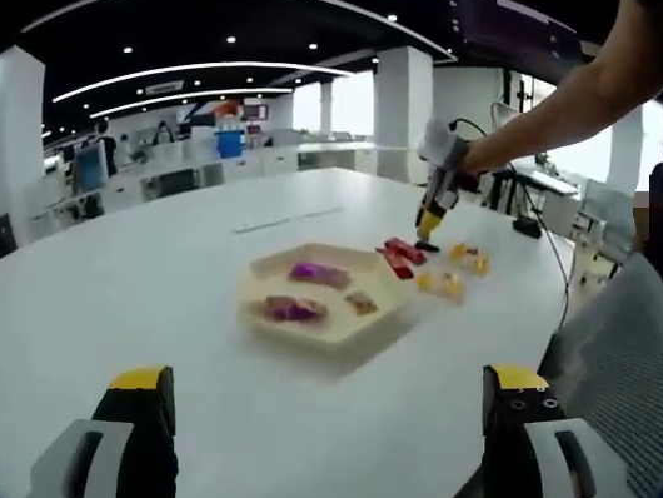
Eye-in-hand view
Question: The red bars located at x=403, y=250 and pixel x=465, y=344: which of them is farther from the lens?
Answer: That would be the red bars located at x=403, y=250.

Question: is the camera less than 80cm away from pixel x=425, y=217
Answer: Yes.

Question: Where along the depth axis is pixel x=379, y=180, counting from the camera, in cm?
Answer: Close to 109.6cm.

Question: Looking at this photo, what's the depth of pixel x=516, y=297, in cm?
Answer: 34.0cm or so.

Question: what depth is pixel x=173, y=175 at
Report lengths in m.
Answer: Around 2.605m.

